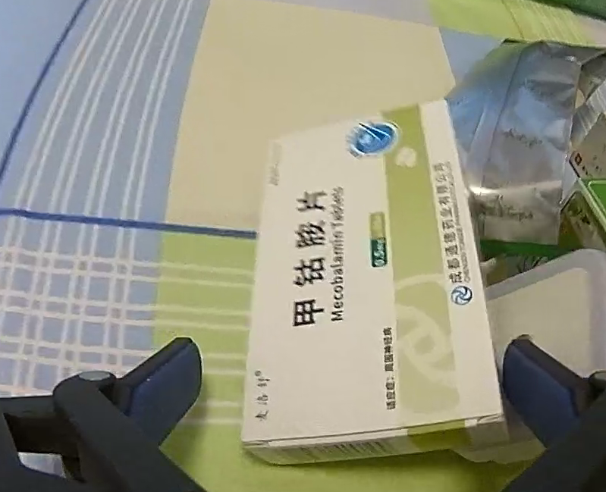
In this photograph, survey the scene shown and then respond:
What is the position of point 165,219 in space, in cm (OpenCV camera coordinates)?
(-5.3, -1.0, 21.5)

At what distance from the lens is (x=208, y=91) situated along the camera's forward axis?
0.26 meters

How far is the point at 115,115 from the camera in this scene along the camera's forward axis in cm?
24.0

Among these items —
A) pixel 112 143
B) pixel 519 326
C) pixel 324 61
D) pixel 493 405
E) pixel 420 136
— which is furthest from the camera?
pixel 324 61

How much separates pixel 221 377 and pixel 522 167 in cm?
13.3

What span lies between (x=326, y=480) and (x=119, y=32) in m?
0.24

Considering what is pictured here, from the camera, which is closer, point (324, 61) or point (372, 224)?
point (372, 224)

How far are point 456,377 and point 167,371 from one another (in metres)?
0.07

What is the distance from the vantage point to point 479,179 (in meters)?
0.21

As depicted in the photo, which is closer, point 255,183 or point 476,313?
point 476,313

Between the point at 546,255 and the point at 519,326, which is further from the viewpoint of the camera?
the point at 546,255

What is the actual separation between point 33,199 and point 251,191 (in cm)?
9.0

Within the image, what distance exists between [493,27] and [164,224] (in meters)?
0.28

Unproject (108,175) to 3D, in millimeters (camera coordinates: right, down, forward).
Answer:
(-80, -28, 220)

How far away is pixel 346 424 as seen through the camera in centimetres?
14.9

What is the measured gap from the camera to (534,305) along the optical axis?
17.2 cm

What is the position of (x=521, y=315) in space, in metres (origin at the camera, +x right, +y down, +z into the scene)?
(0.070, 0.023, 0.172)

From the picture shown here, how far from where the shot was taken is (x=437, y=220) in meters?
0.17

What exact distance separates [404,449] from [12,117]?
21.0cm

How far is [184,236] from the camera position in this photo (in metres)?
0.21

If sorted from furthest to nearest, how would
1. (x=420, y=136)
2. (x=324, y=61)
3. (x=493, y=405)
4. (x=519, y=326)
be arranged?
(x=324, y=61)
(x=420, y=136)
(x=519, y=326)
(x=493, y=405)

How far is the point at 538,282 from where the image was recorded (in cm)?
17.7

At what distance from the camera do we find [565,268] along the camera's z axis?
0.17 m
